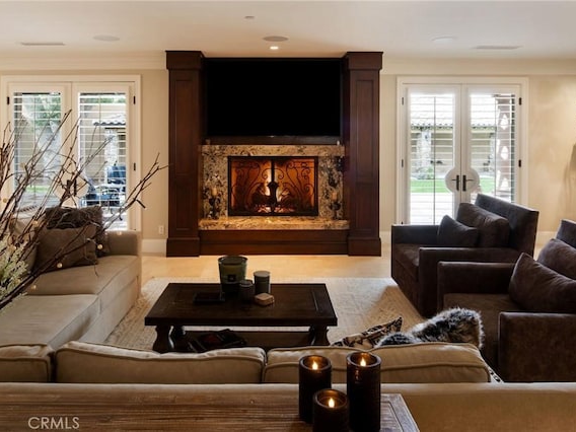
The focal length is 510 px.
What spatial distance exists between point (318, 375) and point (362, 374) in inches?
3.9

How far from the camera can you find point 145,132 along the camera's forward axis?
22.7 ft

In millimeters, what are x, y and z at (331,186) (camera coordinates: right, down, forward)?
(607, -422, 7161)

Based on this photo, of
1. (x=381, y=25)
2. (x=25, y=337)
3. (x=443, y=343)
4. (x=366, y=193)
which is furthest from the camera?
(x=366, y=193)

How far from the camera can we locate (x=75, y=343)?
148 cm

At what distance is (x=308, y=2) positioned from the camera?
4.54 m

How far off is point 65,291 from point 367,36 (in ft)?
13.9

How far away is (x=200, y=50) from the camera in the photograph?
6.45 m

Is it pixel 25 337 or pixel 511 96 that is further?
pixel 511 96

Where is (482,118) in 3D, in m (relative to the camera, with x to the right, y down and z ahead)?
(2.76, -1.39, 7.28)

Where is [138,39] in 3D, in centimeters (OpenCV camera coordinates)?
(-175, -207, 586)

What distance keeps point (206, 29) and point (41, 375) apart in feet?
15.7

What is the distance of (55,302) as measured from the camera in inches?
120

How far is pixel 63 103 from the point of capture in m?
6.81

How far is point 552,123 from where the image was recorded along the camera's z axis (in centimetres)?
739

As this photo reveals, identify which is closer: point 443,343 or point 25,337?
point 443,343

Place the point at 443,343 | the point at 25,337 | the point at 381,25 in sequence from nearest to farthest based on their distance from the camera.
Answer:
the point at 443,343, the point at 25,337, the point at 381,25

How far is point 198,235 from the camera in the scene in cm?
673

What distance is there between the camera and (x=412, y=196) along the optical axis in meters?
7.31

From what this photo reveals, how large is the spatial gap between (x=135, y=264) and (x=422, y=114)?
4.71 metres

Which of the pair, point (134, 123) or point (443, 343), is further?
point (134, 123)

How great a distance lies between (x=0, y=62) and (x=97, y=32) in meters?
2.24

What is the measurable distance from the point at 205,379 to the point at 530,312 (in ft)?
7.24
